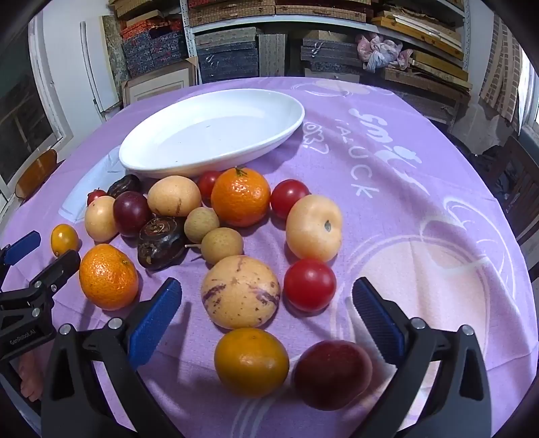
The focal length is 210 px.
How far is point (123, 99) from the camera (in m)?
1.130
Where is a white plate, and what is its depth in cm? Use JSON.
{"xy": [218, 129], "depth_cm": 27.3}
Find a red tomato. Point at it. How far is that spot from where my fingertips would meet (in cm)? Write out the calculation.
Where the fingertips would meet: pixel (267, 279), depth ≈ 12.9 cm
Red tomato: pixel (309, 286), depth ≈ 10.6 cm
Ahead = object depth - fingertip depth = 10.6 - 12.9 = -2.3 cm
Right of the fingertips ≈ 2.2 cm
Down from the fingertips ≈ -0.2 cm
Distance = √(ahead² + right² + down²) = √((-2.3)² + 2.2² + (-0.2)²) = 3.2 cm
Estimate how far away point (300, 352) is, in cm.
10.4
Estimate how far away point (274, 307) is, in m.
0.108
